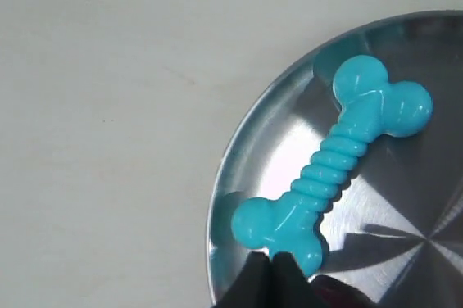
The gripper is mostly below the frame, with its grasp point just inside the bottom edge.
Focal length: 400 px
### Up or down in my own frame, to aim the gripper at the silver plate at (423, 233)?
Down

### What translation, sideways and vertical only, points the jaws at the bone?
Right 6.3 cm, up 3.4 cm

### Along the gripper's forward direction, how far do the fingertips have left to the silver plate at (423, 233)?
10.2 cm

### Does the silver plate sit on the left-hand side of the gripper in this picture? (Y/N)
N

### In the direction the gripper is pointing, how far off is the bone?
11.9 cm

